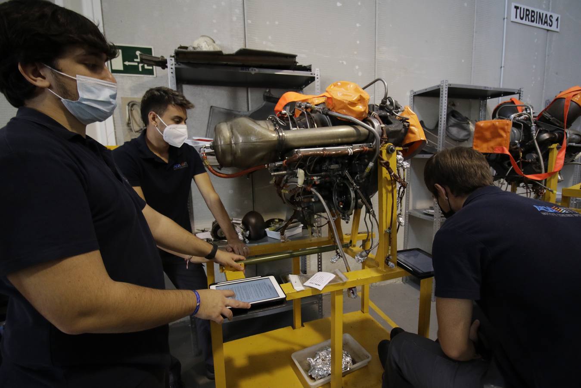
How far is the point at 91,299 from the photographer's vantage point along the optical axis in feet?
1.87

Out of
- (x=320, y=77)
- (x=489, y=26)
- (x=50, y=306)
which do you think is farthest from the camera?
(x=489, y=26)

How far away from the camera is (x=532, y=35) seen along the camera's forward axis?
117 inches

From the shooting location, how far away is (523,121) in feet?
6.86

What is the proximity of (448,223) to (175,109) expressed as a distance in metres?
1.51

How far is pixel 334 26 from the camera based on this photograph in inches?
92.0

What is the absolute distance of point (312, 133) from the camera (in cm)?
116

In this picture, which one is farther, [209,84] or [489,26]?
[489,26]

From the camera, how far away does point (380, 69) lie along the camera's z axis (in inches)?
100

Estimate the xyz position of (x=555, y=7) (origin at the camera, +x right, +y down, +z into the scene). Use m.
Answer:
(2.95, -2.08, 3.02)

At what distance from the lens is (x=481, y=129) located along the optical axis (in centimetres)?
212

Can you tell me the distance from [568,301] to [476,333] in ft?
1.62

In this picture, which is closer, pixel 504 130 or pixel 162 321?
pixel 162 321

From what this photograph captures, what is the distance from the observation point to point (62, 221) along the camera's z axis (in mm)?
533

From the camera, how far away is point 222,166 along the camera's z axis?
1.17 m

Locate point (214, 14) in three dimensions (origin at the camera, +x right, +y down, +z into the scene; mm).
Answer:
(-574, -1347, 2035)

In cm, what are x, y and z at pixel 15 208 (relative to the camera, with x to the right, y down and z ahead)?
(-51, 3, 50)

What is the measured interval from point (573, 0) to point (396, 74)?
8.07 feet

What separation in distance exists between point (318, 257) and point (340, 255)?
36.1 inches

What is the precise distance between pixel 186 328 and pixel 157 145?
1.53 metres

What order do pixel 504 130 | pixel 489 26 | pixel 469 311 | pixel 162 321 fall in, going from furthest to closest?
pixel 489 26
pixel 504 130
pixel 469 311
pixel 162 321

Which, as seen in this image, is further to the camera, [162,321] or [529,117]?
[529,117]

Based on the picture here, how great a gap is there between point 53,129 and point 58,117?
68mm
